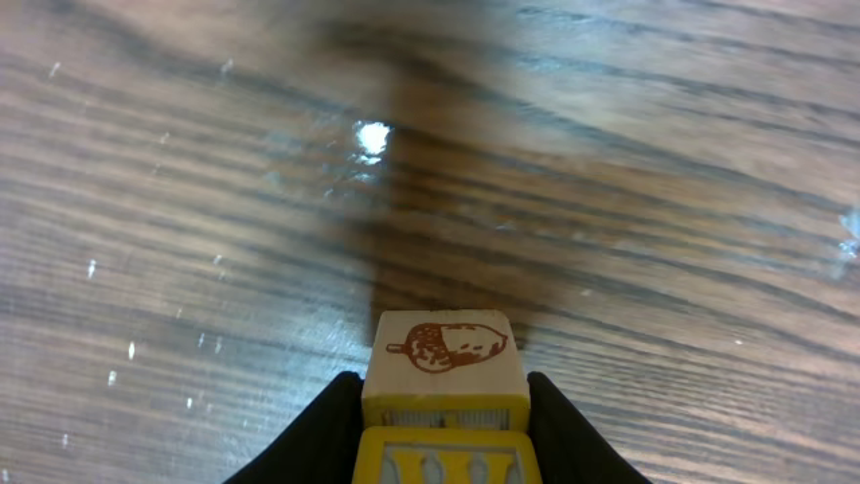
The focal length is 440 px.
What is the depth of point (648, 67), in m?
0.085
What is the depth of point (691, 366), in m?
0.109
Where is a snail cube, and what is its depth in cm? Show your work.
Position in the image: (446, 375)
Edges: (368, 367), (522, 371)
Size in the image = √((522 − 368)² + (371 − 367)²) = 154 px
Physical size ≈ 2.9 cm
Distance = focal length × physical size ÷ size in the image = 440 × 2.9 ÷ 154 = 8.3 cm
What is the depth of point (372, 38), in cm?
8.5
